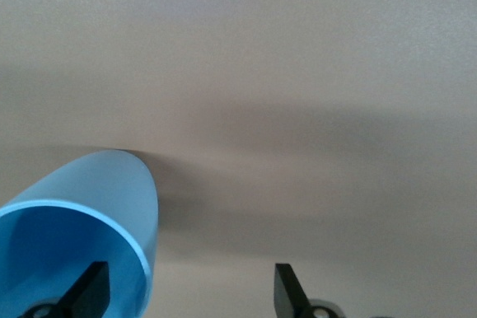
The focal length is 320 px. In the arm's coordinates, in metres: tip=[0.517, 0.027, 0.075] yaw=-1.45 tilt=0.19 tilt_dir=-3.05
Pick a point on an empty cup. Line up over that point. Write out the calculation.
Empty cup: pixel (72, 230)
Where the gripper would land: (200, 206)
Error right in the picture ≈ -0.079 m
Error up in the picture ≈ 0.002 m
Picture right, in the arm's axes = (cos(yaw), sin(yaw)) = (cos(-1.45), sin(-1.45)) = (0.121, -0.993)
Picture up, in the arm's axes = (-sin(yaw), cos(yaw)) = (0.993, 0.121)
Move = error right × picture right + error up × picture up = -0.079 × (0.121, -0.993) + 0.002 × (0.993, 0.121) = (-0.008, 0.079) m
New position = tip + move = (0.517, 0.027) + (-0.008, 0.079) = (0.509, 0.106) m
Distance to move = √((-0.008)² + 0.079²) = 0.079 m
Lined up before the move (within 0.02 m)? 0.079 ≥ 0.02, so no
